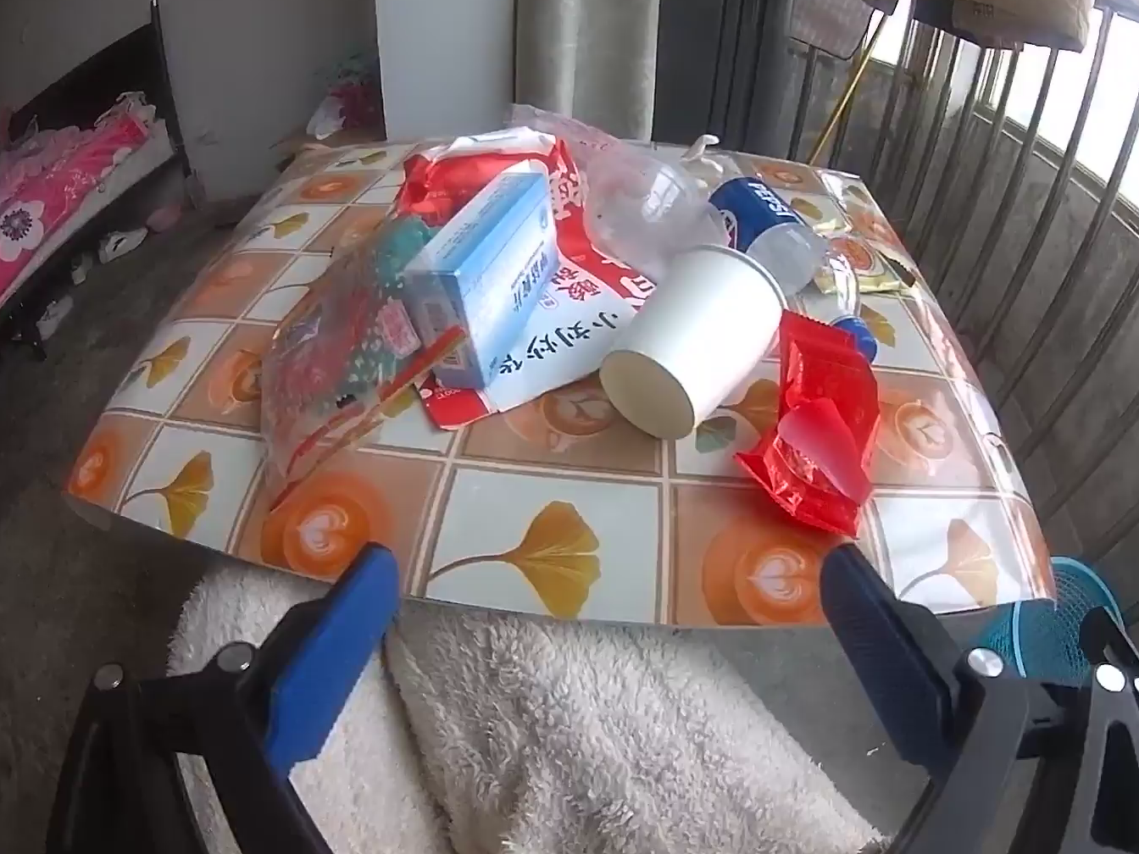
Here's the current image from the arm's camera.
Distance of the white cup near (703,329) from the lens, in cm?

The depth is 22.3 cm.

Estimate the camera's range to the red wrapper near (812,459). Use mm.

Its depth is about 219 mm.

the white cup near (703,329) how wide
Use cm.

That'd be about 5.6 cm.

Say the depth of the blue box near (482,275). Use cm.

Depth: 23.3 cm.

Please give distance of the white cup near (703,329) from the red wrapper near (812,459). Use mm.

My estimate is 76 mm.

